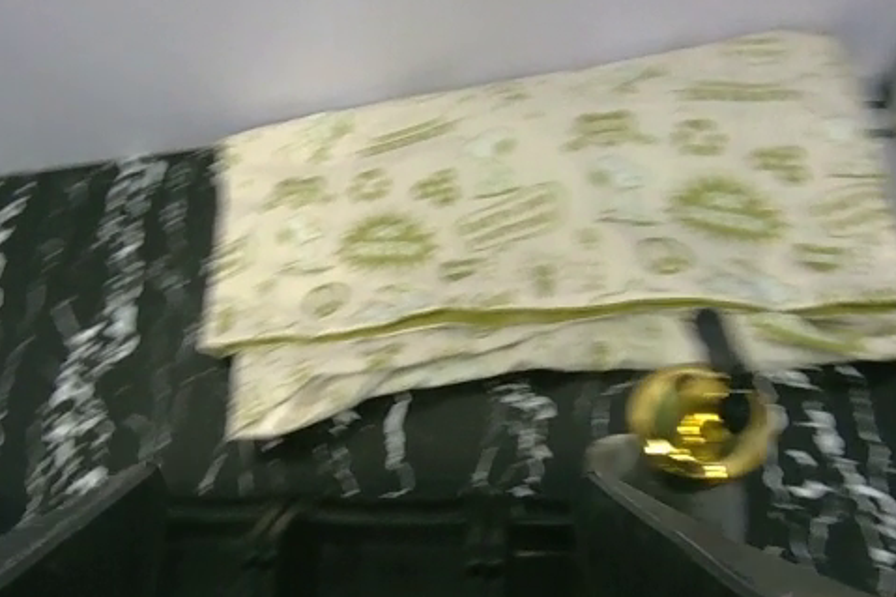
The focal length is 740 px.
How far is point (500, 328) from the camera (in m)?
0.49
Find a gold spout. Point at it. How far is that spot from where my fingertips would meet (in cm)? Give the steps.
Where the fingertips would meet: pixel (361, 485), depth ≈ 14.9 cm
Gold spout: pixel (672, 414), depth ≈ 19.3 cm
Ahead = object depth − fingertip depth = 19.3 − 14.9 = 4.4 cm
Right of the fingertips ≈ 8.2 cm
Down from the fingertips ≈ -1.3 cm
Total distance = √(ahead² + right² + down²) = √(4.4² + 8.2² + (-1.3)²) = 9.4 cm
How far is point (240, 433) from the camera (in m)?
0.50
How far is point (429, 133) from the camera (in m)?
0.56
